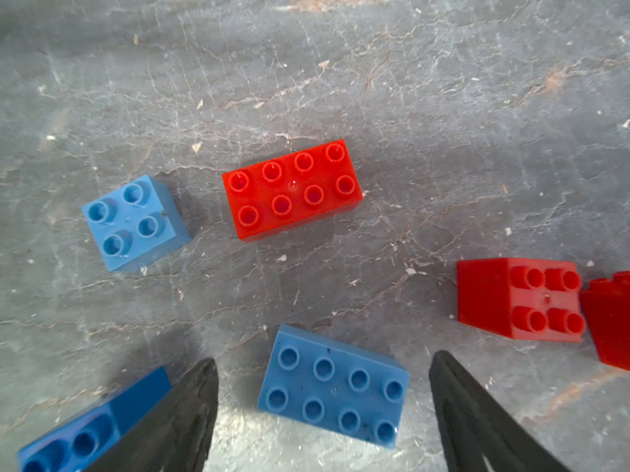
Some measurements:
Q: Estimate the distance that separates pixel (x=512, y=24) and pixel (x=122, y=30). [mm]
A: 248 mm
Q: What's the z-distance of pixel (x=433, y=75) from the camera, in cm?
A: 16.3 cm
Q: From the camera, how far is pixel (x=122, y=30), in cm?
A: 15.6 cm
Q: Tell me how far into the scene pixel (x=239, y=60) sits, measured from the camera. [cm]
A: 15.7 cm
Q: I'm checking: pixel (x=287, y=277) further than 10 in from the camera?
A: No
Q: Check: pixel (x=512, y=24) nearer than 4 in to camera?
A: No
